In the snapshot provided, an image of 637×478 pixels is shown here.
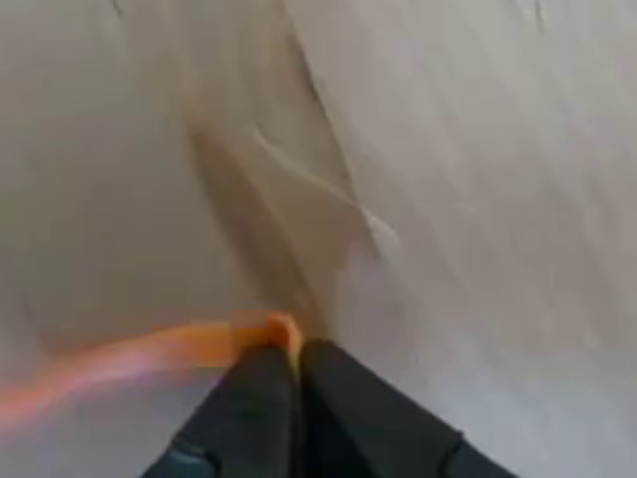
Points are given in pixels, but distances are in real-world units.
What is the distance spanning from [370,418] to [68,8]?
59 mm

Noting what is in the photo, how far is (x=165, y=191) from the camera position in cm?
9.8

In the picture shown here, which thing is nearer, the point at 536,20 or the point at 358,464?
the point at 358,464

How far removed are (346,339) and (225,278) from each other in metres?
0.018

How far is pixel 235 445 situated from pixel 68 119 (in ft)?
0.156

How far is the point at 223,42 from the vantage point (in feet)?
0.312

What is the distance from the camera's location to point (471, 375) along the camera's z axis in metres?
0.110

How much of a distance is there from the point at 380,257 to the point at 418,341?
0.51 inches

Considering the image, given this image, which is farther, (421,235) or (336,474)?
(421,235)

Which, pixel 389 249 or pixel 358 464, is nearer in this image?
pixel 358 464

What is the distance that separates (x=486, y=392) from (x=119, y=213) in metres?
0.055

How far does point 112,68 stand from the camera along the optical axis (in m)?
0.094

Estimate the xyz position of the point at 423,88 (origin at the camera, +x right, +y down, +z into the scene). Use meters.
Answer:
(0.013, -0.019, 0.099)

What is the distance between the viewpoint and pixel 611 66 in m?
0.102

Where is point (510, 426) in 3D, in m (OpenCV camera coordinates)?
(0.026, 0.026, 0.112)

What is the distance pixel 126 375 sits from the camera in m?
0.103

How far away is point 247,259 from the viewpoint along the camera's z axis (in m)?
0.102

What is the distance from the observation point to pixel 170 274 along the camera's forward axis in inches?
3.97

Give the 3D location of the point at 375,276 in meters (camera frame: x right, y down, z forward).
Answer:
(0.007, 0.005, 0.104)

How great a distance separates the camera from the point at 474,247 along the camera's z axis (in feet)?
0.345
